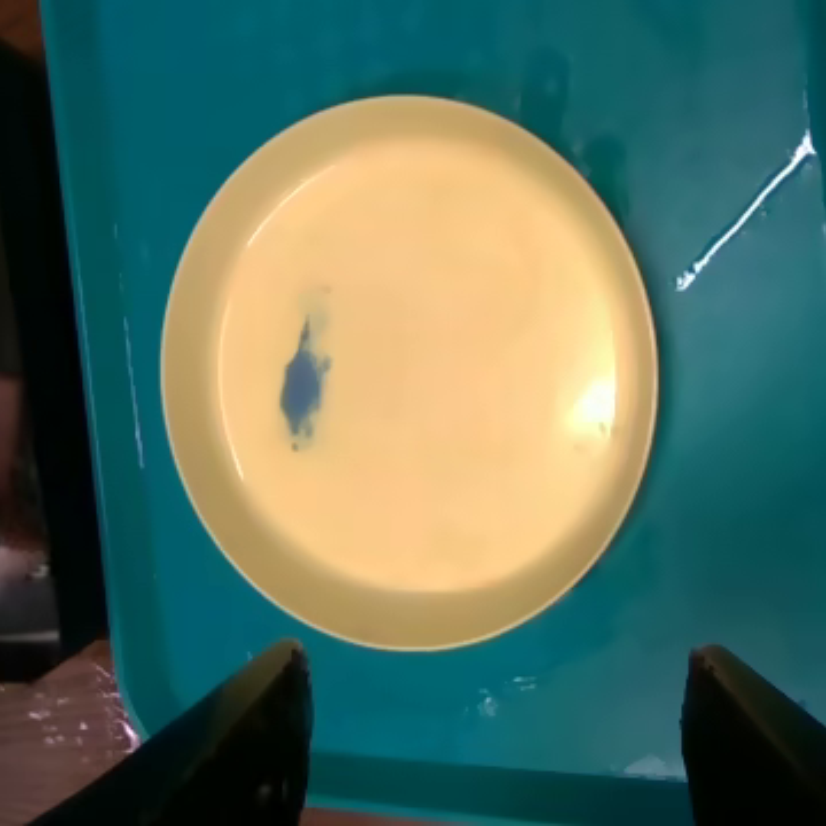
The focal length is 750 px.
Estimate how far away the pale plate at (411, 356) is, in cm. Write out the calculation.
True size ≈ 18.9 cm
Opposite edges: (410, 97), (410, 648)
Size in pixels = 648 − 97 = 551 px
Depth = focal length × true size ÷ size in pixels = 750 × 18.9 ÷ 551 = 25.7 cm
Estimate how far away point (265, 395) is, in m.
0.287
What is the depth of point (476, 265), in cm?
25.6
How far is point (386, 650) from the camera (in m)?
0.280
